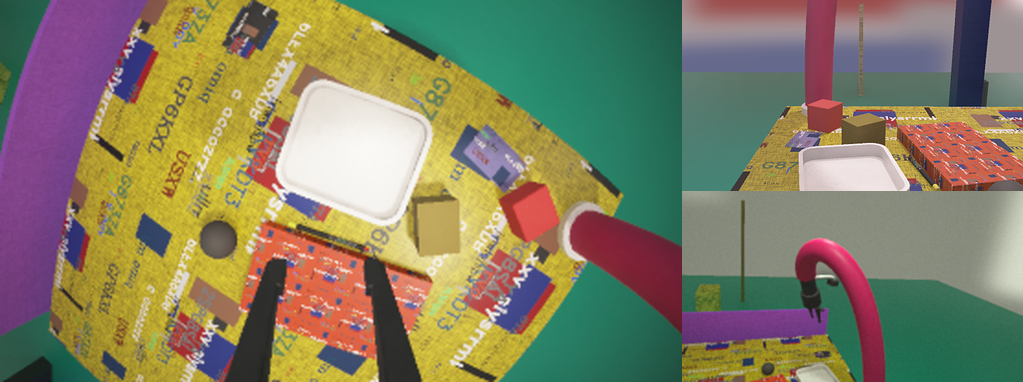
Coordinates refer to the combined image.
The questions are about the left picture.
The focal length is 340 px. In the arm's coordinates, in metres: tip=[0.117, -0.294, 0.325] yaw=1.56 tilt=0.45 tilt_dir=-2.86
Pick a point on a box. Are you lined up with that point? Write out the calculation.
Box: at (330, 289)
Where the gripper would land: (358, 187)
Error right in the picture ≈ -0.033 m
Error up in the picture ≈ -0.139 m
Picture right, in the arm's axes = (cos(yaw), sin(yaw)) = (cos(1.56), sin(1.56)) = (0.011, 1.000)
Picture up, in the arm's axes = (-sin(yaw), cos(yaw)) = (-1.000, 0.011)
Move = error right × picture right + error up × picture up = -0.033 × (0.011, 1.000) + (-0.139) × (-1.000, 0.011) = (0.139, -0.035) m
New position = tip + move = (0.117, -0.294) + (0.139, -0.035) = (0.256, -0.329) m
Length of the move = √(0.139² + (-0.035)²) = 0.143 m
Lined up (within 0.02 m)? 0.143 ≥ 0.02, so no
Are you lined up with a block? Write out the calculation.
Block: at (436, 224)
Where the gripper would land: (358, 187)
Error right in the picture ≈ 0.099 m
Error up in the picture ≈ -0.037 m
Picture right, in the arm's axes = (cos(yaw), sin(yaw)) = (cos(1.56), sin(1.56)) = (0.011, 1.000)
Picture up, in the arm's axes = (-sin(yaw), cos(yaw)) = (-1.000, 0.011)
Move = error right × picture right + error up × picture up = 0.099 × (0.011, 1.000) + (-0.037) × (-1.000, 0.011) = (0.038, 0.099) m
New position = tip + move = (0.117, -0.294) + (0.038, 0.099) = (0.155, -0.195) m
Length of the move = √(0.038² + 0.099²) = 0.106 m
Lined up (within 0.02 m)? 0.106 ≥ 0.02, so no
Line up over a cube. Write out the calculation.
Cube: at (530, 210)
Where the gripper would land: (358, 187)
Error right in the picture ≈ 0.225 m
Error up in the picture ≈ -0.017 m
Picture right, in the arm's axes = (cos(yaw), sin(yaw)) = (cos(1.56), sin(1.56)) = (0.011, 1.000)
Picture up, in the arm's axes = (-sin(yaw), cos(yaw)) = (-1.000, 0.011)
Move = error right × picture right + error up × picture up = 0.225 × (0.011, 1.000) + (-0.017) × (-1.000, 0.011) = (0.019, 0.225) m
New position = tip + move = (0.117, -0.294) + (0.019, 0.225) = (0.136, -0.069) m
Length of the move = √(0.019² + 0.225²) = 0.226 m
Lined up before moving (within 0.02 m)? 0.226 ≥ 0.02, so no
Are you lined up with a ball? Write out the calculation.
Ball: at (217, 239)
Where the gripper would land: (358, 187)
Error right in the picture ≈ -0.184 m
Error up in the picture ≈ -0.070 m
Picture right, in the arm's axes = (cos(yaw), sin(yaw)) = (cos(1.56), sin(1.56)) = (0.011, 1.000)
Picture up, in the arm's axes = (-sin(yaw), cos(yaw)) = (-1.000, 0.011)
Move = error right × picture right + error up × picture up = -0.184 × (0.011, 1.000) + (-0.070) × (-1.000, 0.011) = (0.068, -0.185) m
New position = tip + move = (0.117, -0.294) + (0.068, -0.185) = (0.185, -0.479) m
Length of the move = √(0.068² + (-0.185)²) = 0.197 m
Lined up (within 0.02 m)? 0.197 ≥ 0.02, so no
